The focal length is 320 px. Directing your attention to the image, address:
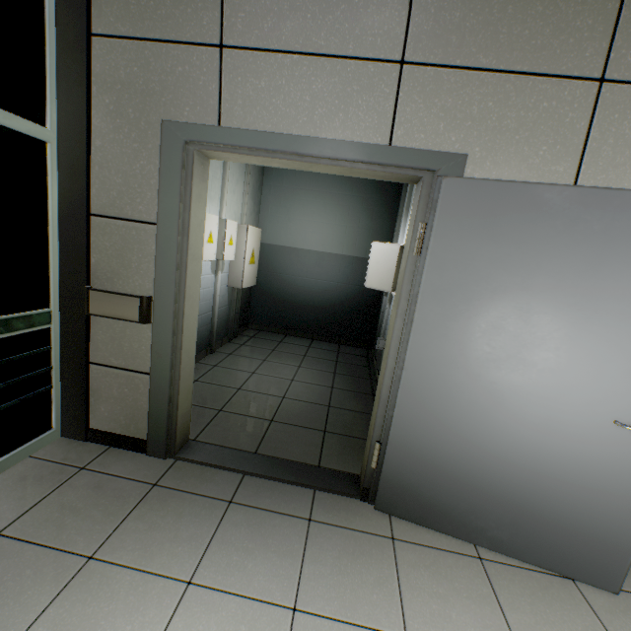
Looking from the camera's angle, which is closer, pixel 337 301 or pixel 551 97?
pixel 551 97

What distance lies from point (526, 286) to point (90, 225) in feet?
8.48

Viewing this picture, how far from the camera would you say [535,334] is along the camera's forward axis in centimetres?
162

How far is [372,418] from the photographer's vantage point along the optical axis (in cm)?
216

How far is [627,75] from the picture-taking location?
1.55 meters

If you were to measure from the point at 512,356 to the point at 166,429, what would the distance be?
2.22m

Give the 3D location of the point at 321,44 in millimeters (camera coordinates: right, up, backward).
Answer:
(34, 1446, -1686)

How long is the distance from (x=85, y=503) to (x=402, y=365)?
6.55 ft

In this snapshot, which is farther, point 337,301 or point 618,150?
point 337,301

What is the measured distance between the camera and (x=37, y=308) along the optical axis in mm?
2004

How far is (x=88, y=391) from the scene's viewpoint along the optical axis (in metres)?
2.23

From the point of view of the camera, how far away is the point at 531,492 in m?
1.73

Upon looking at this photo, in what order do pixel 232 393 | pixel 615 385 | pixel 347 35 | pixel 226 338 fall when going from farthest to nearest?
1. pixel 226 338
2. pixel 232 393
3. pixel 347 35
4. pixel 615 385

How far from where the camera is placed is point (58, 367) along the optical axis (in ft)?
7.19

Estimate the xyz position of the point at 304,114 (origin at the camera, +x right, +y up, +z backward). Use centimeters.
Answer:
(-6, 112, -176)

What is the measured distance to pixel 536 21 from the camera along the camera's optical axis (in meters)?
1.56

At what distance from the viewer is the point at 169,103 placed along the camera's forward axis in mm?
1833

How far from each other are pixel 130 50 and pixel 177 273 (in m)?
1.28

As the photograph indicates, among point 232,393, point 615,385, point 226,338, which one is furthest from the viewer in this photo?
point 226,338

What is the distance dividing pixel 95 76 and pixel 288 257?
3.90m

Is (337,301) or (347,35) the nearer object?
(347,35)

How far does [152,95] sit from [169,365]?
1635 millimetres

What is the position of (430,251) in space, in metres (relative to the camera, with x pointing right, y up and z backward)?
(0.62, 0.34, -1.71)
